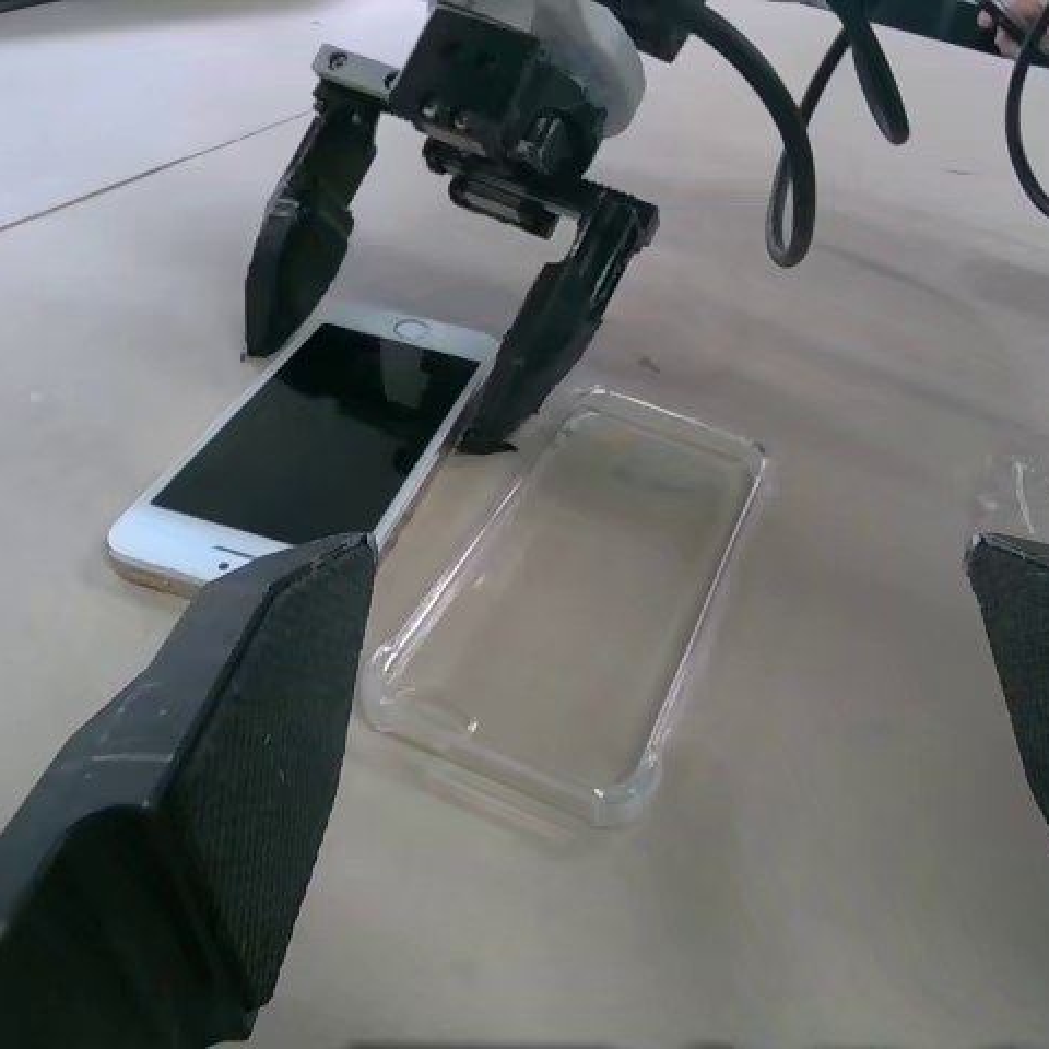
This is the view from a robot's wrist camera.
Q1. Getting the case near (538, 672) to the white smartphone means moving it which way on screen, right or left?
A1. Left

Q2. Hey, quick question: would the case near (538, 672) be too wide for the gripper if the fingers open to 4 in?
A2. No

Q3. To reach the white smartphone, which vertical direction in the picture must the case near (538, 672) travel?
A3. Up

